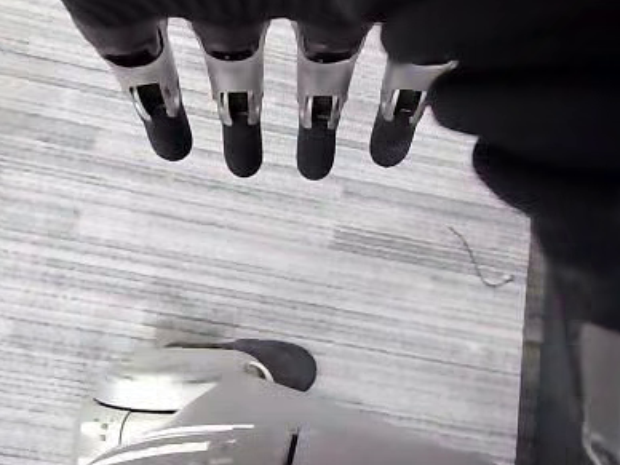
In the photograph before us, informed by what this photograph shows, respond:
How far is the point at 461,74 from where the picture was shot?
2.87 inches

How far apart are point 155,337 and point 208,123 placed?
0.282 metres

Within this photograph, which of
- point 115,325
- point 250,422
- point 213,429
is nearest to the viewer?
point 213,429

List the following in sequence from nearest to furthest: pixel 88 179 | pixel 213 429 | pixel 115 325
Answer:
pixel 213 429
pixel 115 325
pixel 88 179

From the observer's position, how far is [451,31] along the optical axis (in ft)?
0.216

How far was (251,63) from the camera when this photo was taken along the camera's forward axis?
0.474 ft

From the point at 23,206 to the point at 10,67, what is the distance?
0.186 metres

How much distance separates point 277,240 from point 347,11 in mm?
541

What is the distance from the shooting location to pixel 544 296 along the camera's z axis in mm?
637

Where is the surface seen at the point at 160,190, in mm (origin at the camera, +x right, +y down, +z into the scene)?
(-186, -50, 611)

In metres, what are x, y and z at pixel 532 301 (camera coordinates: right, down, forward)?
(0.291, 0.091, 0.635)

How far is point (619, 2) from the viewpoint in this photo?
0.052 m

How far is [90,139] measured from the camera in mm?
618

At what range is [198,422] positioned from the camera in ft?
0.790

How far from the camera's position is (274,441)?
0.130m

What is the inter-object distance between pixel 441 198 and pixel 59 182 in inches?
19.09

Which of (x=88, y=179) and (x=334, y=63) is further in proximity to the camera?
(x=88, y=179)

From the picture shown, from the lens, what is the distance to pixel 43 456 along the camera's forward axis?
0.503m

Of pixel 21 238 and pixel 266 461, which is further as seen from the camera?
pixel 21 238

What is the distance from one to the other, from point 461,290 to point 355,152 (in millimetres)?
227

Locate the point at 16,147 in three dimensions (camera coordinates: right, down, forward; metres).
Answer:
(-0.357, -0.101, 0.601)

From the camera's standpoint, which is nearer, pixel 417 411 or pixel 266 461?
pixel 266 461

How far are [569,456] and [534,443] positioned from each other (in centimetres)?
10.1
